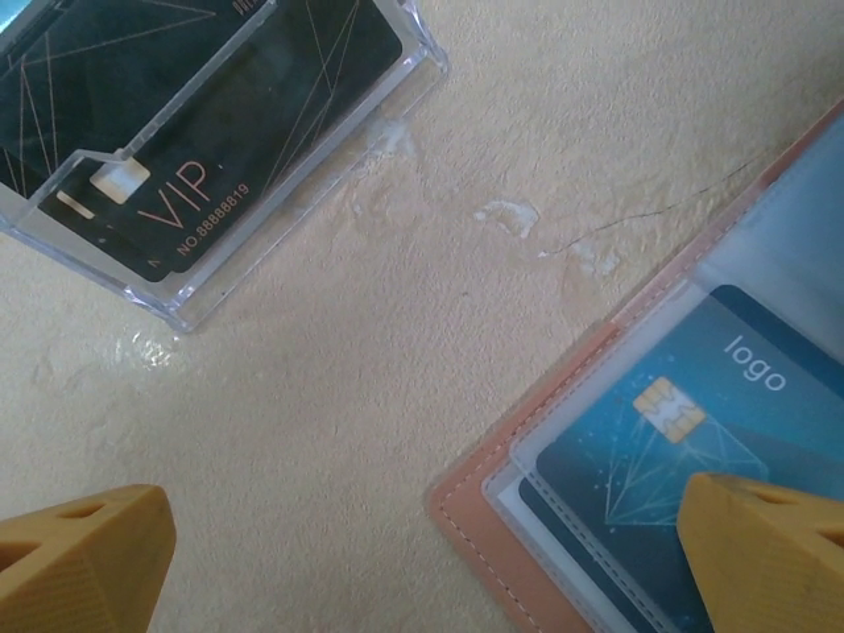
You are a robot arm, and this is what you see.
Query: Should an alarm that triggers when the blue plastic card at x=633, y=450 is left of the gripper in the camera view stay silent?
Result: yes
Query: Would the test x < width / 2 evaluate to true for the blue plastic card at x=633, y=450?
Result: no
